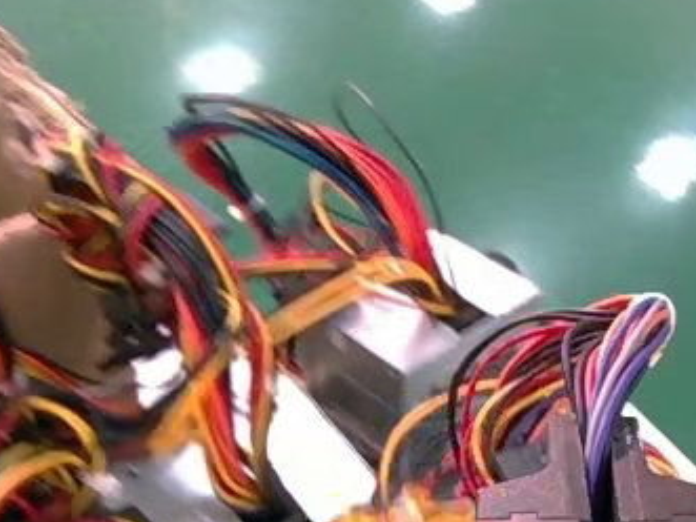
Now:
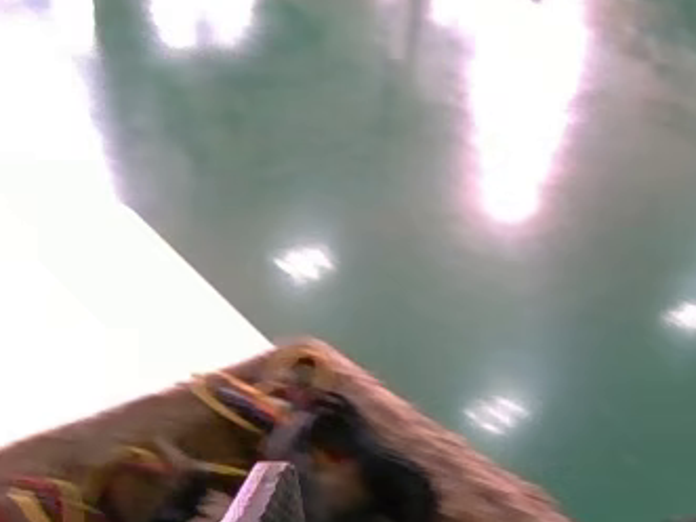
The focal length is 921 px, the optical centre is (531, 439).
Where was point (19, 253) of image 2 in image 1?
out of view
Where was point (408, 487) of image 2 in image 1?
out of view
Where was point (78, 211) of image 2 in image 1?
out of view
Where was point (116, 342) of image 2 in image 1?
out of view
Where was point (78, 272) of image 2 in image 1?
out of view
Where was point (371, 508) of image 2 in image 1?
out of view
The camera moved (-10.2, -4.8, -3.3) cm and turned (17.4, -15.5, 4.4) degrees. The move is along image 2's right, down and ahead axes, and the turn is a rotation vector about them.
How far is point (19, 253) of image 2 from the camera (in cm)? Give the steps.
In image 1: out of view, so can't triangulate
Estimated depth ≈ 100.4 cm
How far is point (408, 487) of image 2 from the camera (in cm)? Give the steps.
In image 1: out of view, so can't triangulate
Estimated depth ≈ 45.2 cm
